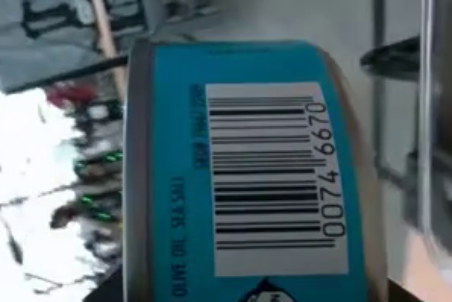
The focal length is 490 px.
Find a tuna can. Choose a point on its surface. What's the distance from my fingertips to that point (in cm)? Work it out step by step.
Where the fingertips would meet: pixel (221, 262), depth: about 11.0 cm
Tuna can: pixel (257, 263), depth: about 6.5 cm
Forward = object depth - fingertip depth = 6.5 - 11.0 = -4.5 cm
Right of the fingertips: about 0.1 cm
Down from the fingertips: about -0.8 cm
Straight-line distance = sqrt(forward^2 + right^2 + down^2) = sqrt((-4.5)^2 + 0.1^2 + (-0.8)^2) = 4.6 cm
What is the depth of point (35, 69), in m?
3.057
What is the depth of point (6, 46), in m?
3.021
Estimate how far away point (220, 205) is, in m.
0.068
